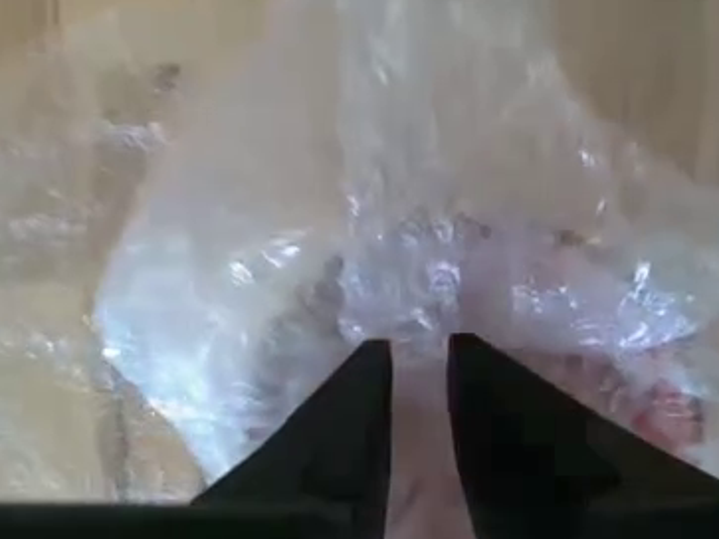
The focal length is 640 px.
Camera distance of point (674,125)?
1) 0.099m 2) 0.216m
2) 0.216m

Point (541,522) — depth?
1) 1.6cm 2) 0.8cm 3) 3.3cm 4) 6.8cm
4) 6.8cm

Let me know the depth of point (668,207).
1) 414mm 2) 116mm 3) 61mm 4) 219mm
4) 219mm

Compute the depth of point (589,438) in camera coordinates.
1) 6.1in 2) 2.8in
2) 2.8in

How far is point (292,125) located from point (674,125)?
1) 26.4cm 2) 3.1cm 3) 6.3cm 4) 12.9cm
4) 12.9cm

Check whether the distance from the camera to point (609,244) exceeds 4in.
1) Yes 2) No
1) Yes

